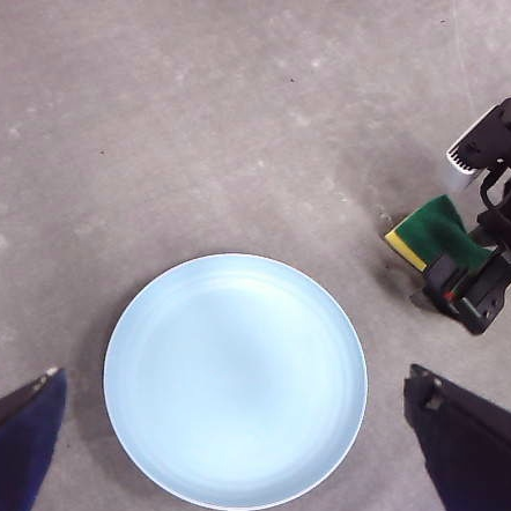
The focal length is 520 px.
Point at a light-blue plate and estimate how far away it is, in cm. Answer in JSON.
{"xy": [202, 363], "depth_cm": 42.5}
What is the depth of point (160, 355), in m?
0.424
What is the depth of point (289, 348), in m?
0.435
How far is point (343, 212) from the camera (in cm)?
51.6
